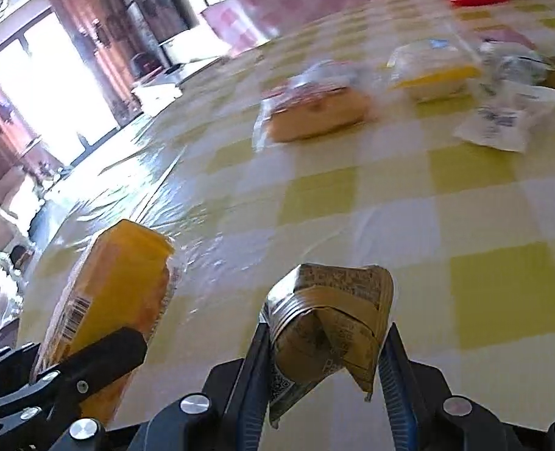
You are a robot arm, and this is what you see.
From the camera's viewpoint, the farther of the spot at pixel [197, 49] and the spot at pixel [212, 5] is the spot at pixel [197, 49].
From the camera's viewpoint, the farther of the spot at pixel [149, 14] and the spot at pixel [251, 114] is the spot at pixel [149, 14].
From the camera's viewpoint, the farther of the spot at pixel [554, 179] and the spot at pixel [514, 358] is the spot at pixel [554, 179].
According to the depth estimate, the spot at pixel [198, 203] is 354 millimetres from the camera.
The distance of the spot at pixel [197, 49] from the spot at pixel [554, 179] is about 3770 millimetres.
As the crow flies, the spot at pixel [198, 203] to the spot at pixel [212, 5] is 1173 millimetres.
